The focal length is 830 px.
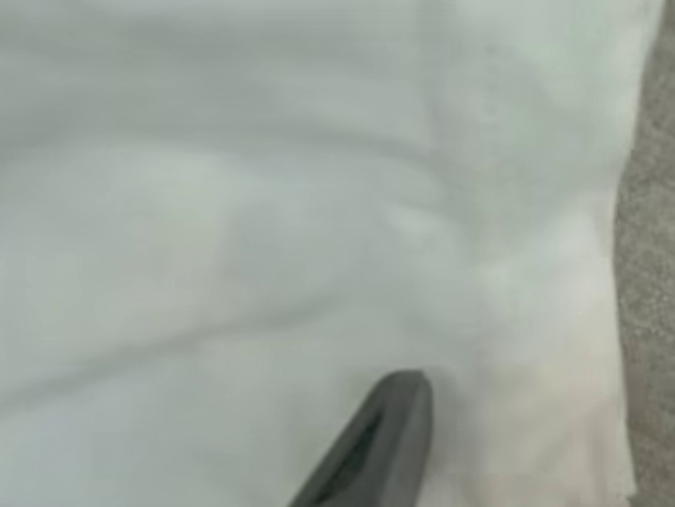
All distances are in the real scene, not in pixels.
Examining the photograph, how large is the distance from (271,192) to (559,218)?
3.6cm

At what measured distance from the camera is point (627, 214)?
0.322 feet

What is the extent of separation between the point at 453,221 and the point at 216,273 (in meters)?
0.03

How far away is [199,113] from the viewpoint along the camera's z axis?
0.11 metres

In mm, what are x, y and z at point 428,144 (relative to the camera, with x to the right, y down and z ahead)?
(11, -13, 99)

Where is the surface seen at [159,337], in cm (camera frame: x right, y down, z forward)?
(-2.2, 1.1, 11.6)

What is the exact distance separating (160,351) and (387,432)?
0.04m

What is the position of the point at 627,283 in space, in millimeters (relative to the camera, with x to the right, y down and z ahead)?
(36, 4, 99)

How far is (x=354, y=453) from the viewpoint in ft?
0.30

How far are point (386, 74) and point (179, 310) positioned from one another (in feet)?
0.14

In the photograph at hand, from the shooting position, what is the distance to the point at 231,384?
114 millimetres

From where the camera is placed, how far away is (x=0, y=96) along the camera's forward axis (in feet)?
0.37

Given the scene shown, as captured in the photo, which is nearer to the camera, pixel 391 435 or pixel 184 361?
pixel 391 435

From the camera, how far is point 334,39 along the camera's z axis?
0.323 ft

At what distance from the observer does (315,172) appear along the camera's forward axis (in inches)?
4.20

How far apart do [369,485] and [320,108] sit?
0.146ft

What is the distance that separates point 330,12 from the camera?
0.10 m

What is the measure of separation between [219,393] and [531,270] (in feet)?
0.14

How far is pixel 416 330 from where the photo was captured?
0.348ft
